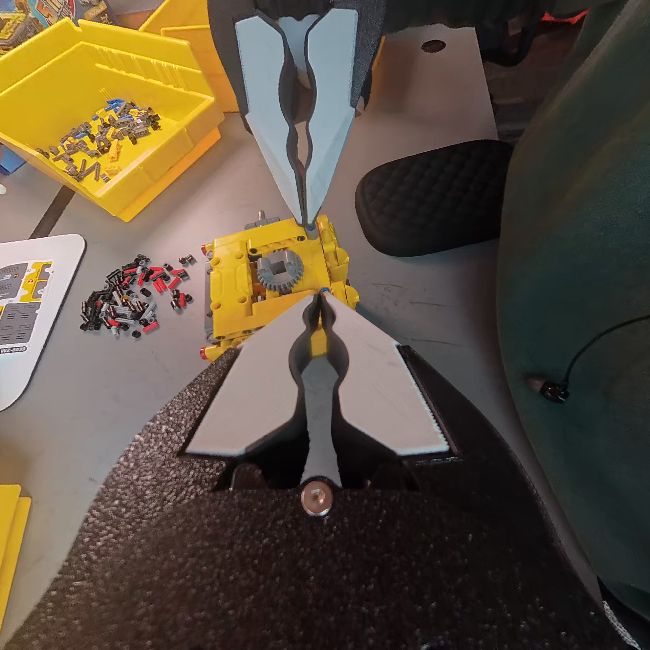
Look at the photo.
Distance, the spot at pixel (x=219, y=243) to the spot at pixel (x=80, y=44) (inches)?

21.4 in.

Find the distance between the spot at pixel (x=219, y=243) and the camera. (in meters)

0.182 m.

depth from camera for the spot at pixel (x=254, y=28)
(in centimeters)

14.0 cm.

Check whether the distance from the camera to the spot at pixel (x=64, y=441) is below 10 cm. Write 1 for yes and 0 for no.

0

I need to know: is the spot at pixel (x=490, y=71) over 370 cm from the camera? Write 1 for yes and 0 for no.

0

